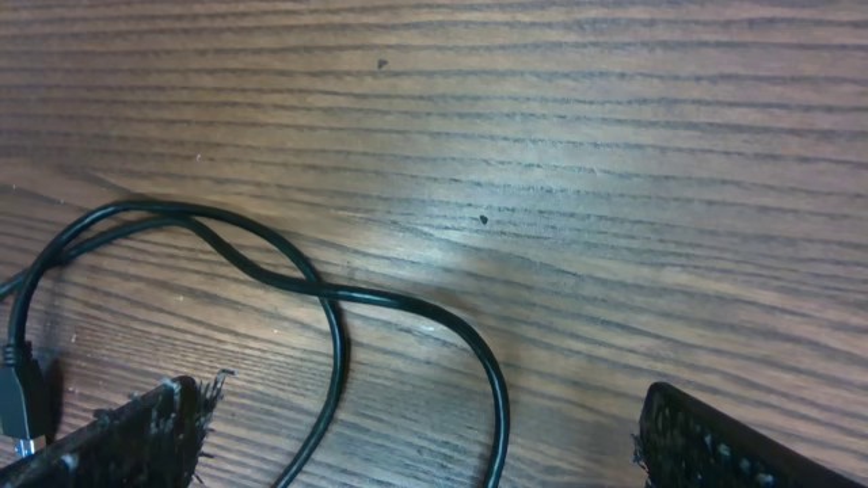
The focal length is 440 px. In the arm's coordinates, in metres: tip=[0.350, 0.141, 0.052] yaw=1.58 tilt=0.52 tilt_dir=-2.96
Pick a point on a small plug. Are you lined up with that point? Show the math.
Small plug: at (25, 420)
Going straight down, the gripper lands at: (447, 353)
Error right in the image: about -0.156 m
Error up in the image: about -0.027 m
Image right, in the arm's axes = (cos(yaw), sin(yaw)) = (cos(1.58), sin(1.58)) = (-0.009, 1.000)
Image up, in the arm's axes = (-sin(yaw), cos(yaw)) = (-1.000, -0.009)
Move = error right * image right + error up * image up = -0.156 * (-0.009, 1.000) + (-0.027) * (-1.000, -0.009) = (0.028, -0.156) m
Target = tip + move = (0.350, 0.141) + (0.028, -0.156) = (0.378, -0.015) m
Distance to move = sqrt(0.028^2 + (-0.156)^2) = 0.158 m
Lined up (within 0.02 m)? 0.158 >= 0.02, so no
